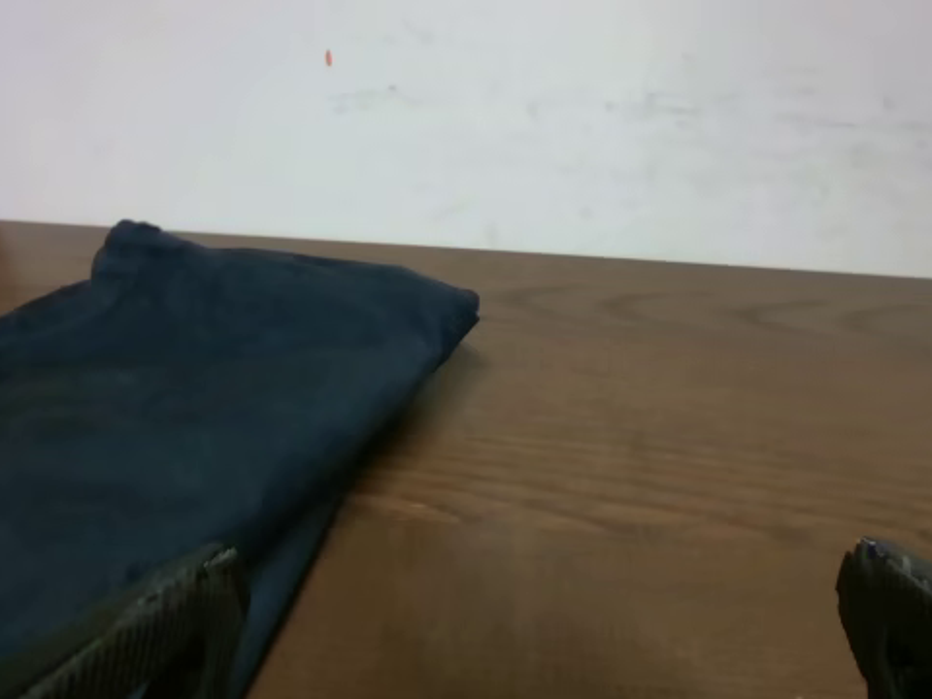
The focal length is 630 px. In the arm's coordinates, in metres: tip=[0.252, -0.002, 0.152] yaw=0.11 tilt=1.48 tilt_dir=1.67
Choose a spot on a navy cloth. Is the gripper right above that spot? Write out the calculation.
Navy cloth: at (156, 414)
Where the gripper would land: below the image
Error right in the image ≈ -0.155 m
Error up in the image ≈ 0.145 m
Image right, in the arm's axes = (cos(yaw), sin(yaw)) = (cos(0.11), sin(0.11)) = (0.994, 0.110)
Image up, in the arm's axes = (-sin(yaw), cos(yaw)) = (-0.110, 0.994)
Move = error right × image right + error up × image up = -0.155 × (0.994, 0.110) + 0.145 × (-0.110, 0.994) = (-0.170, 0.127) m
New position = tip + move = (0.252, -0.002) + (-0.170, 0.127) = (0.082, 0.125) m
Distance to move = √((-0.170)² + 0.127²) = 0.212 m
Lined up (within 0.02 m)? 0.212 ≥ 0.02, so no
